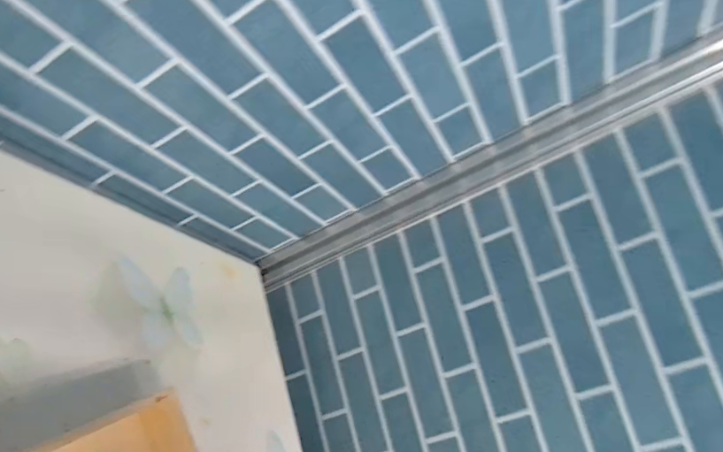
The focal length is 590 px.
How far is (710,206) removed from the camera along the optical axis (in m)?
0.645

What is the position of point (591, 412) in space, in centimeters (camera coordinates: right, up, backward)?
(23.3, -18.4, -62.6)

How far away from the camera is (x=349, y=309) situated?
2.451 feet

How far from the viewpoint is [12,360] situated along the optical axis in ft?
1.130

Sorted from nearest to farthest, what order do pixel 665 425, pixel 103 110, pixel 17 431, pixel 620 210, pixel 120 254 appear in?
pixel 17 431 → pixel 103 110 → pixel 120 254 → pixel 665 425 → pixel 620 210

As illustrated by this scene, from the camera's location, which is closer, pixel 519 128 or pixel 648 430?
pixel 648 430

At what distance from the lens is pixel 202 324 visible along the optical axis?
22.12 inches

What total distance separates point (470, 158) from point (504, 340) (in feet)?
0.637

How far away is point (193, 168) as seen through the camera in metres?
0.558

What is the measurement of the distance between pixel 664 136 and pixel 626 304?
162 mm

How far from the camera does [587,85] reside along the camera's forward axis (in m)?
0.670

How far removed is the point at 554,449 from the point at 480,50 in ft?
1.229

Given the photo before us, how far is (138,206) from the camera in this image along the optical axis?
57.1 cm

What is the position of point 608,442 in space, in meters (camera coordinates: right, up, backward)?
(0.247, -0.210, -0.613)

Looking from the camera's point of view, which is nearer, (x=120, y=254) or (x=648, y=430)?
(x=120, y=254)

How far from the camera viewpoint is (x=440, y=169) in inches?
28.38

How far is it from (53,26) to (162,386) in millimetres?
259

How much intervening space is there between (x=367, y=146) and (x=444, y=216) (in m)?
0.155

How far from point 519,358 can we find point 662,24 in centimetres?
31.4

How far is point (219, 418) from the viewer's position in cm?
52.7

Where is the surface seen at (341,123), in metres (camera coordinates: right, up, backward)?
(-0.023, 0.081, -0.576)

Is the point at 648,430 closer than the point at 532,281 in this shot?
Yes

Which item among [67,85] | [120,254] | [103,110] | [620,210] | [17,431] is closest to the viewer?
[17,431]
